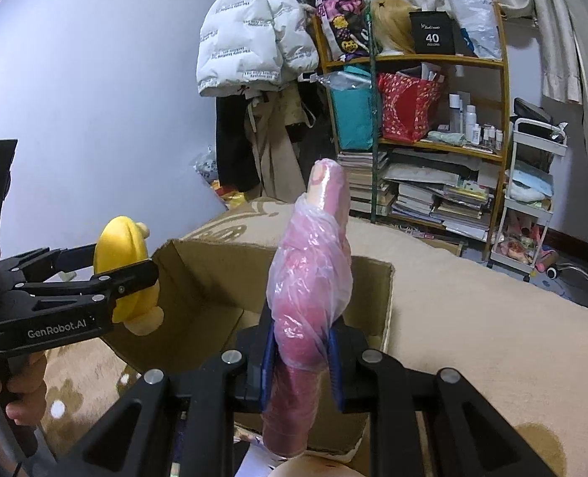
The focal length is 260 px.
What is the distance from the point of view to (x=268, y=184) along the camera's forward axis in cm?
119.3

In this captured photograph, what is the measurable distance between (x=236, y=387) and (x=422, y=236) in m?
1.086

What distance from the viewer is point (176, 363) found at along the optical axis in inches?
10.18

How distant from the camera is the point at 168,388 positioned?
0.063 m

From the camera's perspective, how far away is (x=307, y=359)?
0.082m

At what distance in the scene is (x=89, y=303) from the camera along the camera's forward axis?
0.092 m

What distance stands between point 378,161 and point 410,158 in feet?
0.455

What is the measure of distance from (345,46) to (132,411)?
106.2 cm

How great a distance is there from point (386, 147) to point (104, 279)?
3.364 feet

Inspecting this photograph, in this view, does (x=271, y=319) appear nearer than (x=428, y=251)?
Yes

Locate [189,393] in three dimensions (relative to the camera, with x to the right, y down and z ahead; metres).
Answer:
(-0.032, 0.047, 0.063)

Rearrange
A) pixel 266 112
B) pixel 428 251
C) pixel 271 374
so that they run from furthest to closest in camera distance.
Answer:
pixel 266 112
pixel 428 251
pixel 271 374

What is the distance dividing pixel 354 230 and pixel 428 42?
0.724 meters

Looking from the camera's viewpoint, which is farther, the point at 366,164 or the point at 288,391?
the point at 366,164

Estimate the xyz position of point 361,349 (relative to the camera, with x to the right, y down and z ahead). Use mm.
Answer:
(23, 37, 79)

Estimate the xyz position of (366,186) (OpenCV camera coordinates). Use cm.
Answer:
(29.4, -21.1, 100.4)

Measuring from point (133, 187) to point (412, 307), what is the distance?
1.227 meters

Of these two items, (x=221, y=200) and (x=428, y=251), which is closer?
(x=428, y=251)

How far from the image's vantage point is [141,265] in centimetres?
15.0

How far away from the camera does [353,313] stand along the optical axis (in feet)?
0.787

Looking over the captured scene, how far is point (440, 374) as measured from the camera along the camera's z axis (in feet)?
0.200

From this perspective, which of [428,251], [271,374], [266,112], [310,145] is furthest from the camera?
[310,145]

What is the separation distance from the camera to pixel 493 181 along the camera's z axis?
2.361 feet
